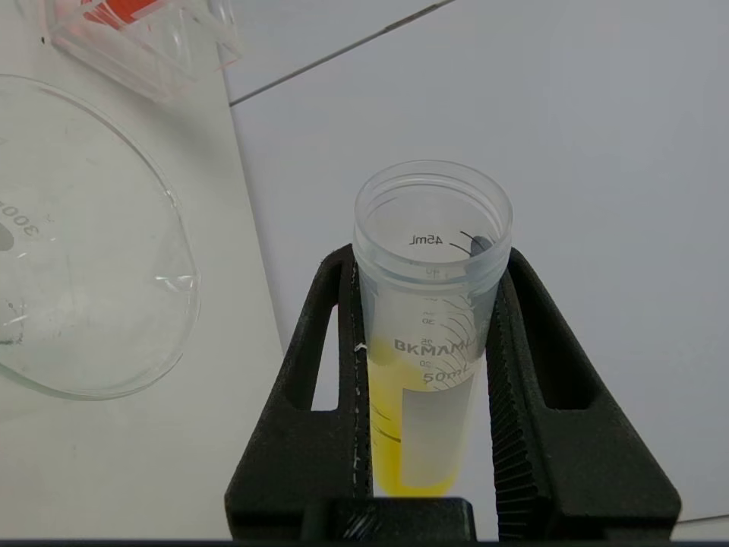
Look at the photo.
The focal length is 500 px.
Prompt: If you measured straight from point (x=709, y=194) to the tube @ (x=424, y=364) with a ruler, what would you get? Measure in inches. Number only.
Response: 11.6

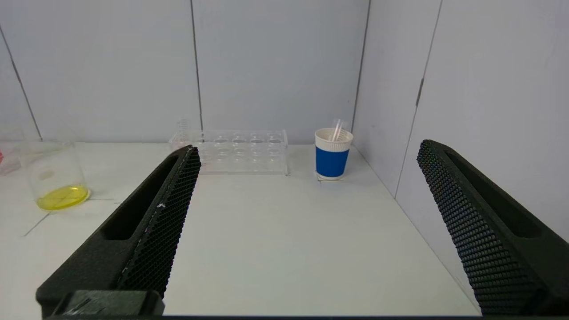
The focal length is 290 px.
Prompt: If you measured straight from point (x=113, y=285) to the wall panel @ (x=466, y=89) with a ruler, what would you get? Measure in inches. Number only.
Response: 16.1

